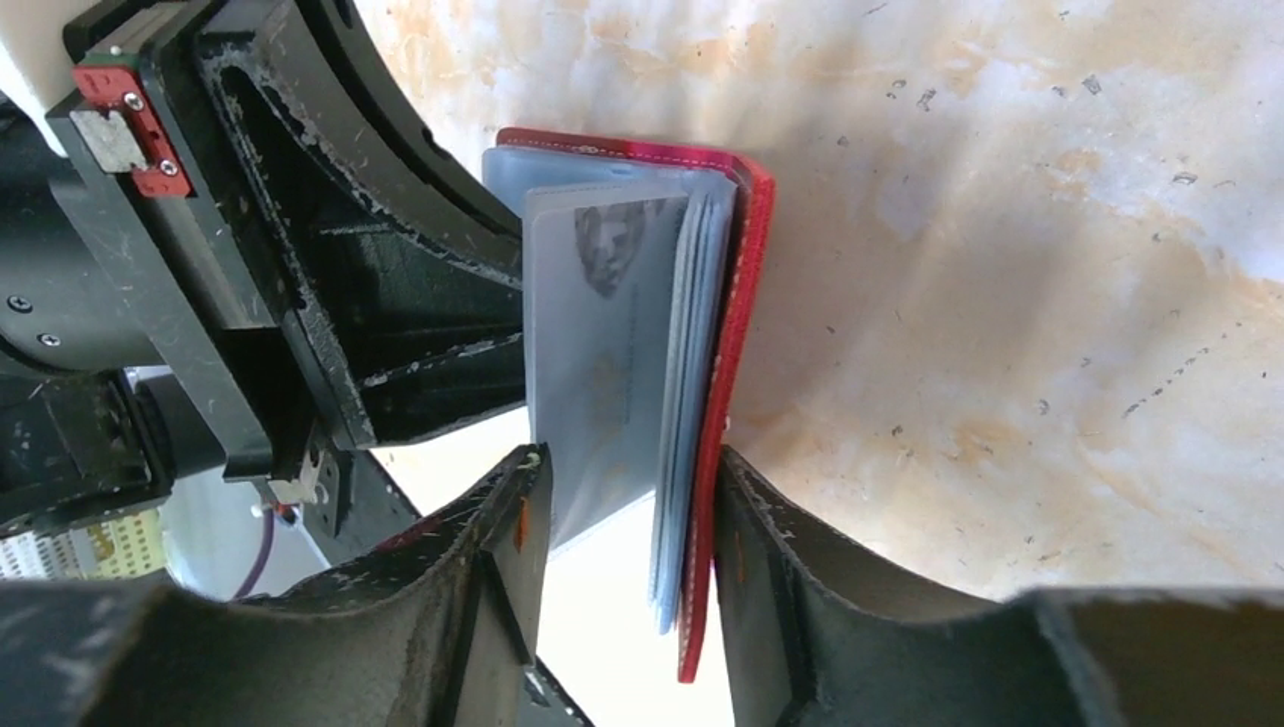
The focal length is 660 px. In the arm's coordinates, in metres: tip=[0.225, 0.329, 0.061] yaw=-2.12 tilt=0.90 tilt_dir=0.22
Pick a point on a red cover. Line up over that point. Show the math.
Red cover: at (742, 170)
Spot straight below the gripper: (738, 407)
Error right in the image ≈ 0.004 m
Error up in the image ≈ 0.064 m
Image right, in the arm's axes = (cos(yaw), sin(yaw)) = (cos(-2.12), sin(-2.12)) = (-0.522, -0.853)
Image up, in the arm's axes = (-sin(yaw), cos(yaw)) = (0.853, -0.522)
Move = error right × image right + error up × image up = 0.004 × (-0.522, -0.853) + 0.064 × (0.853, -0.522) = (0.053, -0.037) m
New position = tip + move = (0.225, 0.329) + (0.053, -0.037) = (0.278, 0.292) m
Distance to move = √(0.053² + (-0.037)²) = 0.065 m
Lined up before the move (within 0.02 m)? 0.065 ≥ 0.02, so no
